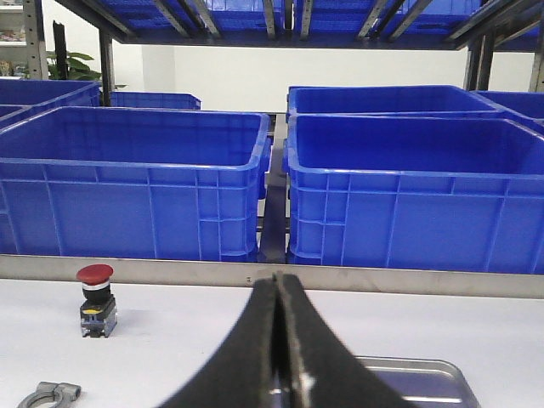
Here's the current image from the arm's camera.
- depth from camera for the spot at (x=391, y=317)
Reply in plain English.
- That's 53.4 centimetres.
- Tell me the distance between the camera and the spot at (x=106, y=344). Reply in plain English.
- Its depth is about 46.8 centimetres.
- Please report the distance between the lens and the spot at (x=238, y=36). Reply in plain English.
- Close to 238.2 centimetres.
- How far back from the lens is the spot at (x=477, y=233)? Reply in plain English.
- The camera is 56.5 centimetres from the spot at (x=477, y=233).
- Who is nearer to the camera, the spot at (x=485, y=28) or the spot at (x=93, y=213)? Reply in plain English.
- The spot at (x=93, y=213), I think.
